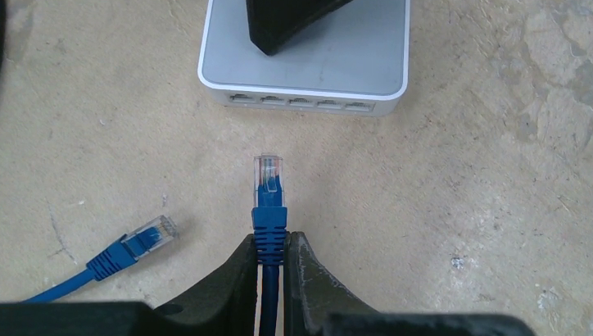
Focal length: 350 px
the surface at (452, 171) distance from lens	18.2 cm
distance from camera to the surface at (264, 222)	13.2 cm
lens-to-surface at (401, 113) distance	19.1 cm
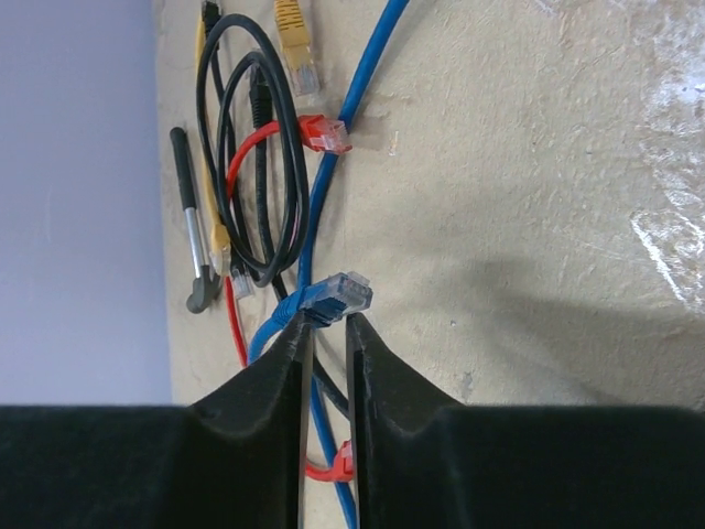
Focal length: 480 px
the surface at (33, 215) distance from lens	51.1 cm
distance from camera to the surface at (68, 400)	56.4 cm
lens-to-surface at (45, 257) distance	52.4 cm
